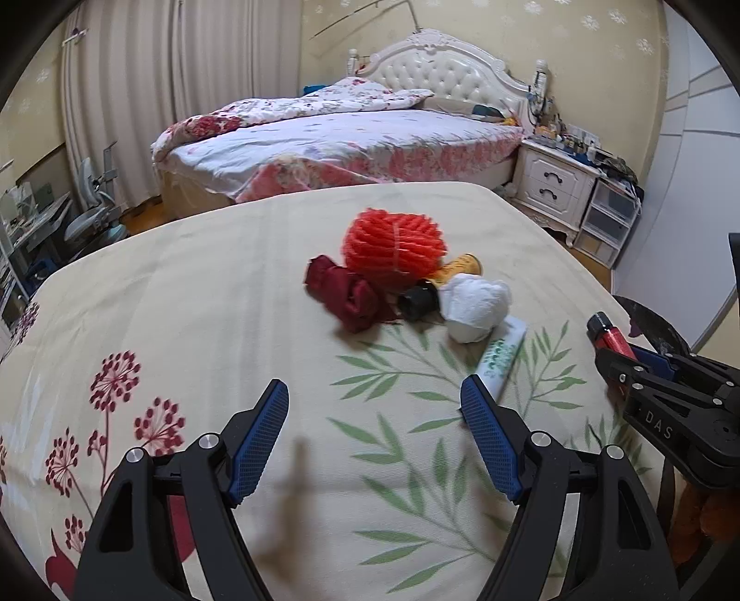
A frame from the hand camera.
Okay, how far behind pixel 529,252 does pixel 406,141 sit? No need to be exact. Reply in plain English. Estimated 47 centimeters.
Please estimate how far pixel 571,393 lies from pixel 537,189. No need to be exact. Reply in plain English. I get 180 centimeters.
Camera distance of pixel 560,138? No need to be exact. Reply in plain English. Approximately 134 centimeters.
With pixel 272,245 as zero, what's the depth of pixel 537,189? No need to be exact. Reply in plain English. 121 centimeters, approximately.
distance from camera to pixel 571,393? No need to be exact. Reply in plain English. The depth is 14 centimeters.
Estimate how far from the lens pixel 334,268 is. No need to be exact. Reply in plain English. I'd say 19 centimeters.
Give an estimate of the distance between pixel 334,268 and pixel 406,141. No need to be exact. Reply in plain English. Best guess: 72 centimeters.
